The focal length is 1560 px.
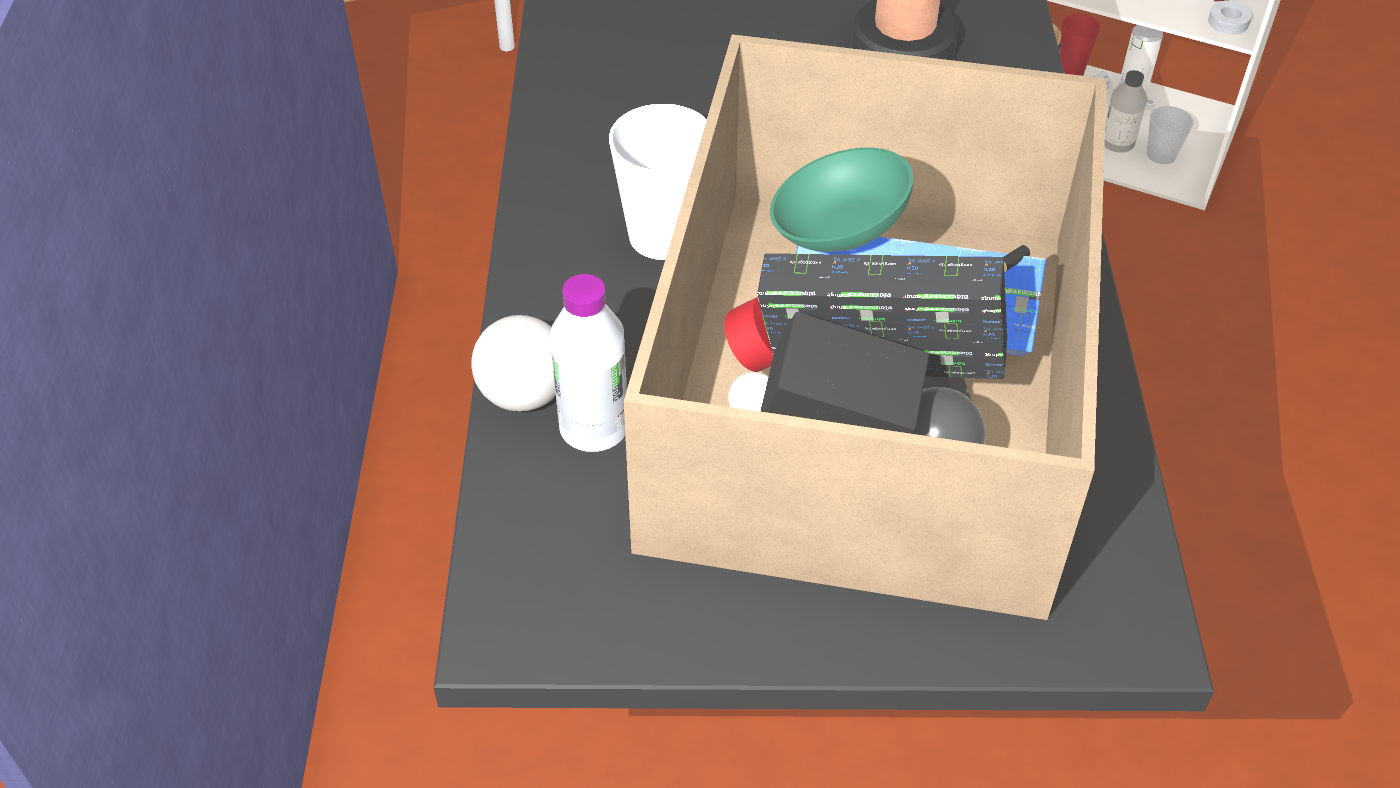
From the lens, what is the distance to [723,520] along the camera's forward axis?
1.081 metres

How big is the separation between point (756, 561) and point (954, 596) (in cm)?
14.2

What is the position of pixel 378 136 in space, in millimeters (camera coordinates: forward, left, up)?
(2758, 570, 456)

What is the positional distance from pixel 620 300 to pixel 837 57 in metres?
0.266

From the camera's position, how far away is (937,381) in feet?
4.054

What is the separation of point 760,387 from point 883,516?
0.598 feet

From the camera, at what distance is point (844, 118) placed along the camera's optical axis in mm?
1294

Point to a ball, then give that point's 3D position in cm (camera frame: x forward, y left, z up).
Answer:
[515,363], at (116.7, 13.8, 2.3)

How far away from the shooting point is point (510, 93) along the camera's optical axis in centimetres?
283.9

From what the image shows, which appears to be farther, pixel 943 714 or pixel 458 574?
pixel 943 714

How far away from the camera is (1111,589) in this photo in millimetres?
1114

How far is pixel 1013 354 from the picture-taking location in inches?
49.38

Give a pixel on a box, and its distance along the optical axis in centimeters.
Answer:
(845,377), 105.0 centimeters

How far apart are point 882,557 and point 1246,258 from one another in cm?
170.7

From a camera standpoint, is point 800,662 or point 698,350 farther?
point 698,350

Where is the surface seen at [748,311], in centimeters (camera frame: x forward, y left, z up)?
(117.6, -3.7, 6.2)

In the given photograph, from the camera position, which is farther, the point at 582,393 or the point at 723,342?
the point at 723,342

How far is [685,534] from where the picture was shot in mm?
1102

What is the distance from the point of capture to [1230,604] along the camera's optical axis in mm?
2119
